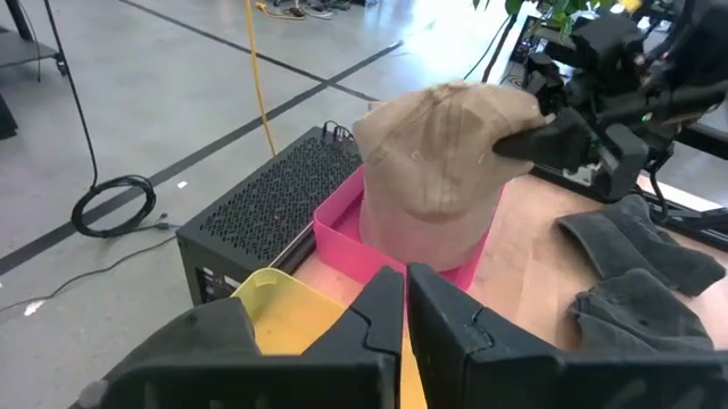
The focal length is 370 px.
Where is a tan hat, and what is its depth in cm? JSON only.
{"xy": [428, 134], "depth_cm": 32.9}
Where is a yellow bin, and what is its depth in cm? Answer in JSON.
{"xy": [291, 312], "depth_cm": 37.0}
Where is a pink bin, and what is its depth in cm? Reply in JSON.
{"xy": [347, 255], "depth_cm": 41.7}
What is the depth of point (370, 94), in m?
2.726
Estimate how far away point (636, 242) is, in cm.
53.0
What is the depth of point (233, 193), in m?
0.904
